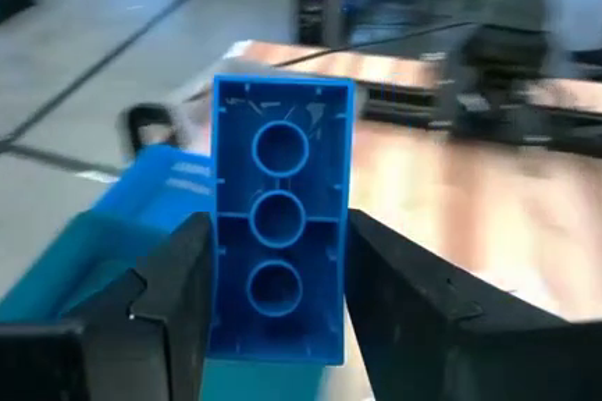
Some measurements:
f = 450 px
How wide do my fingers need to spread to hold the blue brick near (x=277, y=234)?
A grasp on the blue brick near (x=277, y=234) requires a jaw opening of about 29 mm.
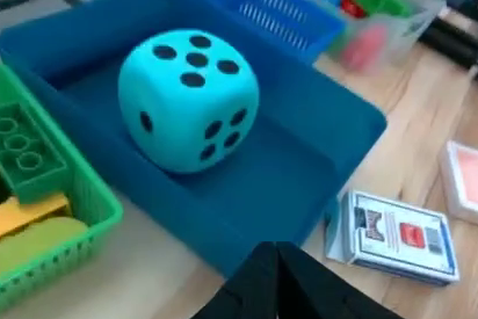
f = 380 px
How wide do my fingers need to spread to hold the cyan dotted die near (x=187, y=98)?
A grasp on the cyan dotted die near (x=187, y=98) requires a jaw opening of about 103 mm.
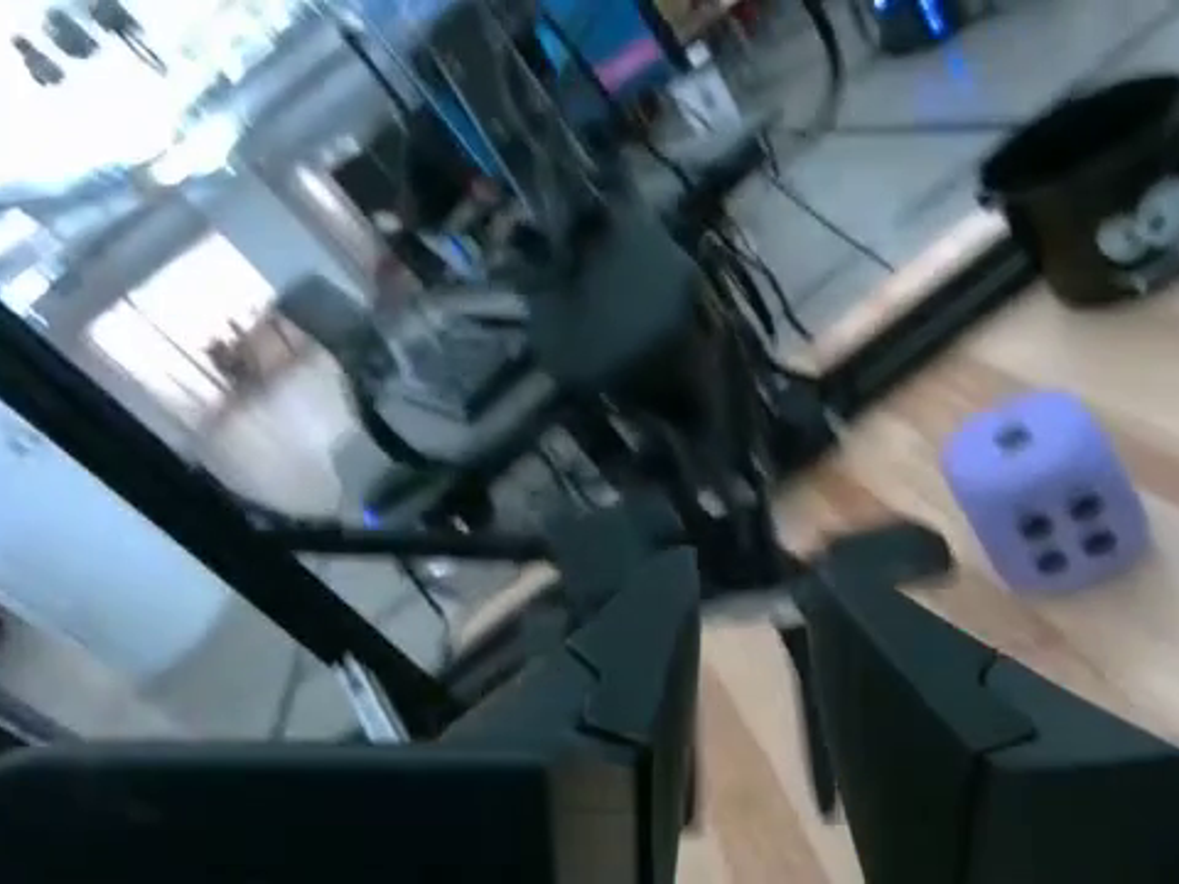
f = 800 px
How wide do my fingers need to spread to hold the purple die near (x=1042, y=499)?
A grasp on the purple die near (x=1042, y=499) requires a jaw opening of about 77 mm.
